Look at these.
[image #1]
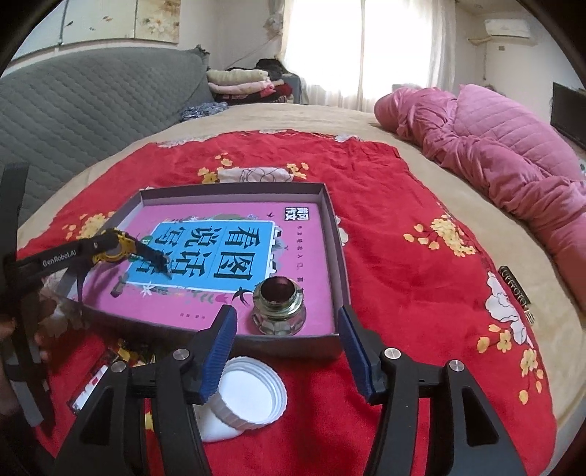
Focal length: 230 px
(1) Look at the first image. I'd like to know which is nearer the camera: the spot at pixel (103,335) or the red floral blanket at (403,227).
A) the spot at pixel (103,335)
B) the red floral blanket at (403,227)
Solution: A
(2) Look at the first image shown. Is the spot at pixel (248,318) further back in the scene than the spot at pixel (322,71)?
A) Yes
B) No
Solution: B
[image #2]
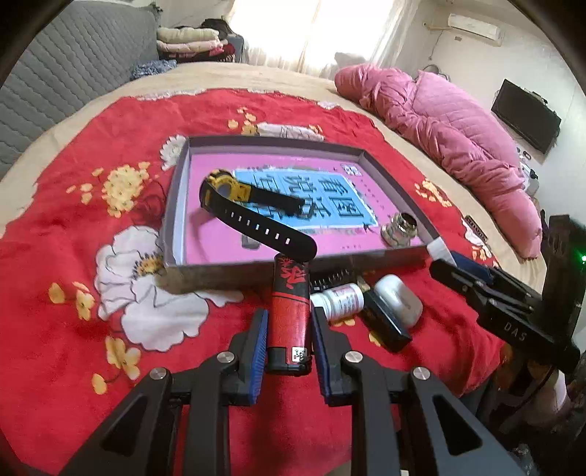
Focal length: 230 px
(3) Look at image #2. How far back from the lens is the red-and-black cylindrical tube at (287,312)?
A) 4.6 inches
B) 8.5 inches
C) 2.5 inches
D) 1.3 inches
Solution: A
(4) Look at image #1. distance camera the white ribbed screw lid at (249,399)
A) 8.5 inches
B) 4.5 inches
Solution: B
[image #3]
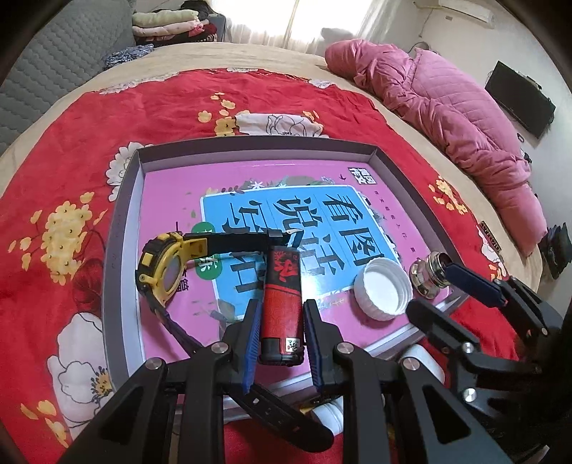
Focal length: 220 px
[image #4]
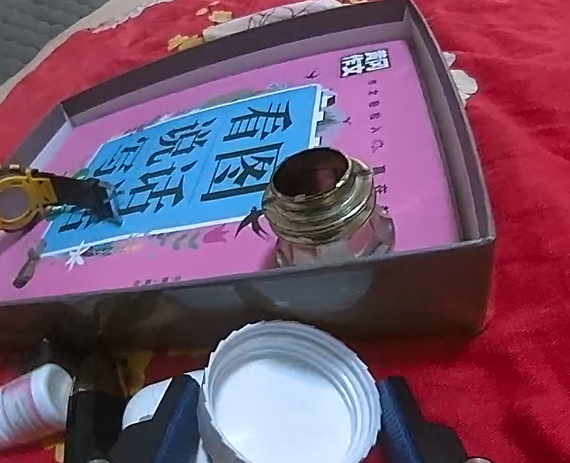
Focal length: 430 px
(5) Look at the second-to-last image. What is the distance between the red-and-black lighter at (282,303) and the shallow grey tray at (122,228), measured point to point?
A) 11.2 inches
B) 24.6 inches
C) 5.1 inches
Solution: C
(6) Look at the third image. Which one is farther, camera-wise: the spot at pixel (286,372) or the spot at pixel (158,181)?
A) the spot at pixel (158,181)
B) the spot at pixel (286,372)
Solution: A
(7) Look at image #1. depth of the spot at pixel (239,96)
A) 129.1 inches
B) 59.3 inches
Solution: B
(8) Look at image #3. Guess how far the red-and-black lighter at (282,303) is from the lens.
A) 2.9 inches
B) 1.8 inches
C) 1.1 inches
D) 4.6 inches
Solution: D
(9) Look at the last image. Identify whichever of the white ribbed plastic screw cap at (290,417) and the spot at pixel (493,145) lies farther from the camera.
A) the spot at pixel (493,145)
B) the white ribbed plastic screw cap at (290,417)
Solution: A
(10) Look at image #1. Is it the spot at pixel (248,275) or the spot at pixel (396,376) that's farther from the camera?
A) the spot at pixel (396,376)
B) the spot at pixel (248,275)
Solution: B
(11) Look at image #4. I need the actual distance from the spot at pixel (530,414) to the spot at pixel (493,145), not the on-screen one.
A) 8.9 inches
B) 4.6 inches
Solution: B
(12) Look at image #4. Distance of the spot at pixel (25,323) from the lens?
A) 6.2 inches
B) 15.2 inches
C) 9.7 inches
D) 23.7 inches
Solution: A
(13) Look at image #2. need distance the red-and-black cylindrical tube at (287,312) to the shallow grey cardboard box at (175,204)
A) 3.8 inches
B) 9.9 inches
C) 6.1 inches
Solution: C
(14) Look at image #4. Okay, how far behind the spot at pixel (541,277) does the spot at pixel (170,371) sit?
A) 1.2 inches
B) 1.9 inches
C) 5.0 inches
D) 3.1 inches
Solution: A
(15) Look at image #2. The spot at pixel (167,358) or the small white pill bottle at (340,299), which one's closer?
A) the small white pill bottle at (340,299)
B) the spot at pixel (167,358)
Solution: B
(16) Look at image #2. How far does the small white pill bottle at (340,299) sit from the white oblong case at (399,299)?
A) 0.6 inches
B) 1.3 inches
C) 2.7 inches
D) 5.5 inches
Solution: C
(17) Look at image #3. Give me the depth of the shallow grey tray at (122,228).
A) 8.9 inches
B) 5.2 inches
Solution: B
